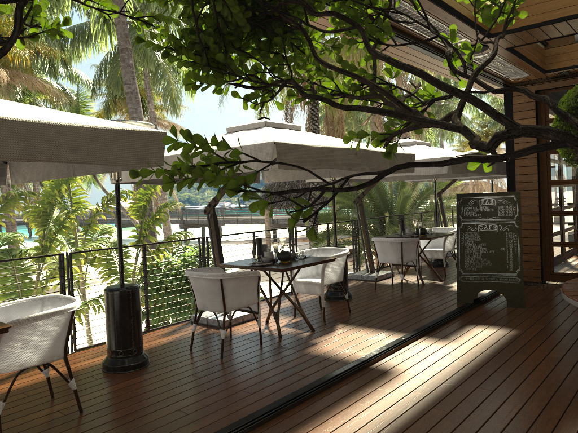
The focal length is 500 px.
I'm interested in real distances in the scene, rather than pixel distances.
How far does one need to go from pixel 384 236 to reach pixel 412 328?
112 inches

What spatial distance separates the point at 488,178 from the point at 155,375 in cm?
974

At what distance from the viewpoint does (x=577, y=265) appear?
23.5ft

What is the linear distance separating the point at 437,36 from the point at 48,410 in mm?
3718

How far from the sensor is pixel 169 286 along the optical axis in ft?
37.6

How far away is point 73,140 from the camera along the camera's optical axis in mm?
2595

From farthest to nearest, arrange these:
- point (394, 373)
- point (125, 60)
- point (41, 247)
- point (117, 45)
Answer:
1. point (117, 45)
2. point (125, 60)
3. point (41, 247)
4. point (394, 373)

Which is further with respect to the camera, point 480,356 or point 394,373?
point 480,356

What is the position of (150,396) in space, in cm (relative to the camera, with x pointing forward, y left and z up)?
(373, 103, -141)

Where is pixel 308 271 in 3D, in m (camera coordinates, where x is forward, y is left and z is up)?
(6.22, -0.24, -0.80)

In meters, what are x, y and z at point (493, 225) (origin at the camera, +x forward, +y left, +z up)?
(6.31, -2.58, -0.24)

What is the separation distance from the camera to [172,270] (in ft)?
37.7

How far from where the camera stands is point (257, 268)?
200 inches

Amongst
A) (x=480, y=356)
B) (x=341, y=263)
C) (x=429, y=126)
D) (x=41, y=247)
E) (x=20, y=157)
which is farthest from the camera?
(x=41, y=247)

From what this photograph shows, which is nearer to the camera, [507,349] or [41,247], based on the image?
[507,349]

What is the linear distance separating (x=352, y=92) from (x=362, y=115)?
4773 centimetres

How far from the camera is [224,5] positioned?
1027mm

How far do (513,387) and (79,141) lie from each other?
3326 millimetres

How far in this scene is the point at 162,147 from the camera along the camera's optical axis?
9.93 ft

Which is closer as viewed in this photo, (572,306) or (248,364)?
(248,364)

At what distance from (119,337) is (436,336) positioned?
2989mm

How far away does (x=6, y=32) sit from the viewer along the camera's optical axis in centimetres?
1683

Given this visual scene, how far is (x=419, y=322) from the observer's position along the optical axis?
550 cm
